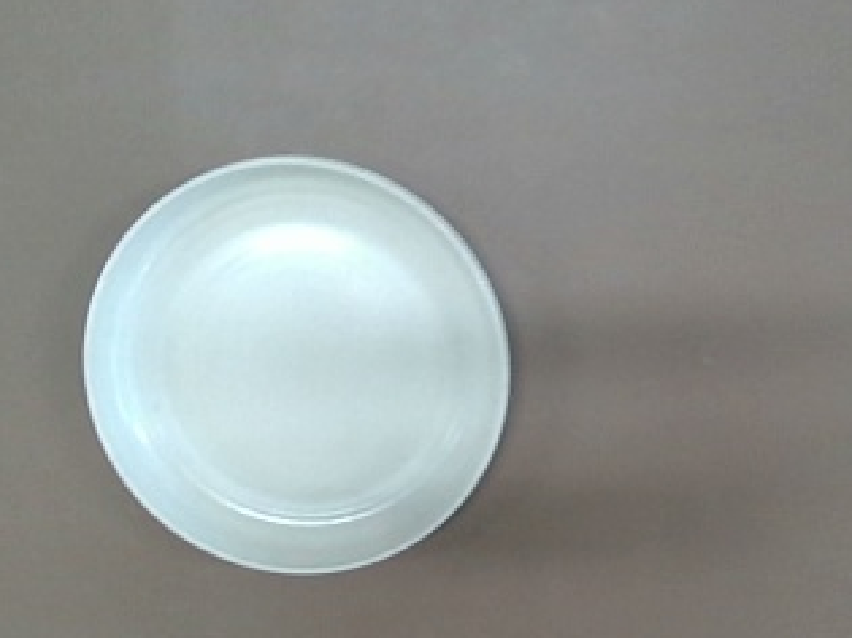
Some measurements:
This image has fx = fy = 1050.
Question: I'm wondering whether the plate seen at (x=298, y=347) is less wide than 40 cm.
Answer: yes

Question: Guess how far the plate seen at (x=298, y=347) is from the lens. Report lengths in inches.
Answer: It's roughly 19.8 in from the lens.

